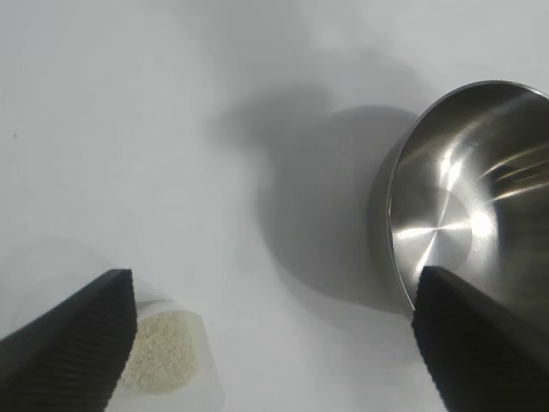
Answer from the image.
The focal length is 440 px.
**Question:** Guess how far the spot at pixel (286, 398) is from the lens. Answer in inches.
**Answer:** About 13.8 in.

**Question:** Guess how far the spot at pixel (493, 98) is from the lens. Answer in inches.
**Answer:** About 12.4 in.

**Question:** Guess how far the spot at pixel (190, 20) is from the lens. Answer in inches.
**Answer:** About 13.8 in.

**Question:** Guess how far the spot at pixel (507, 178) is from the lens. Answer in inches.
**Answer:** About 14.8 in.

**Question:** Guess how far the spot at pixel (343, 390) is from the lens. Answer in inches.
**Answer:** About 14.4 in.

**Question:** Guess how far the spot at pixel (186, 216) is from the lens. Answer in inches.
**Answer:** About 13.3 in.

